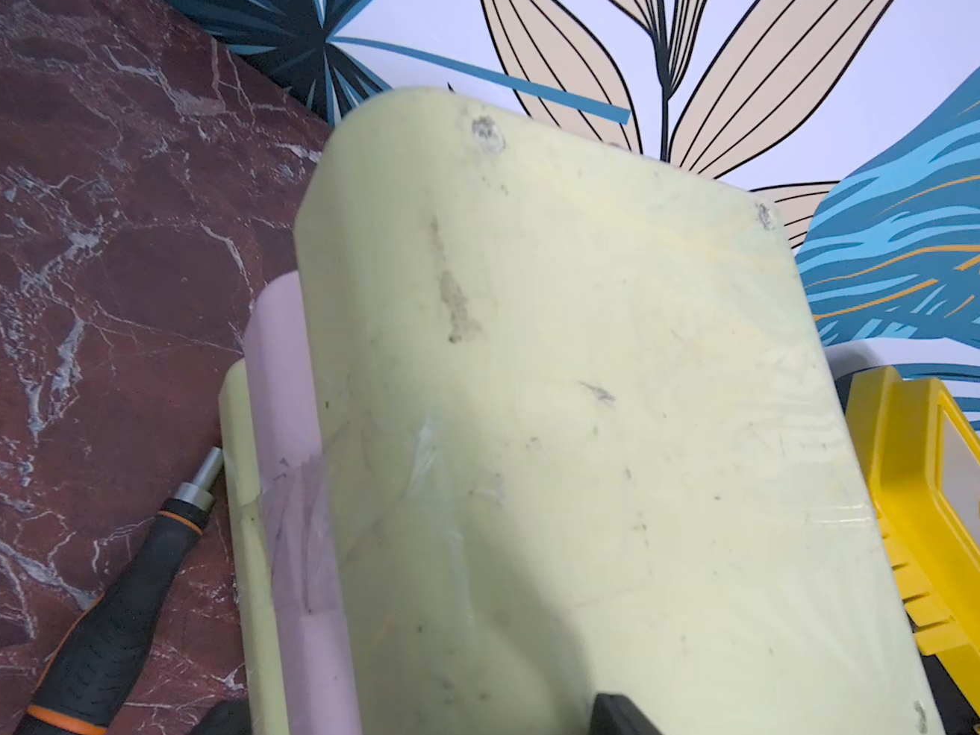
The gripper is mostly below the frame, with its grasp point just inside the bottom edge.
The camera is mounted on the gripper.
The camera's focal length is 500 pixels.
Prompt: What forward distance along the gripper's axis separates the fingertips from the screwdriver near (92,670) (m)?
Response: 0.089 m.

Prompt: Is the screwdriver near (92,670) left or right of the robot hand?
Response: Left.

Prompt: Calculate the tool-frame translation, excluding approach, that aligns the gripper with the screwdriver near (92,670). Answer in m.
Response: Left: 0.141 m, then down: 0.096 m.

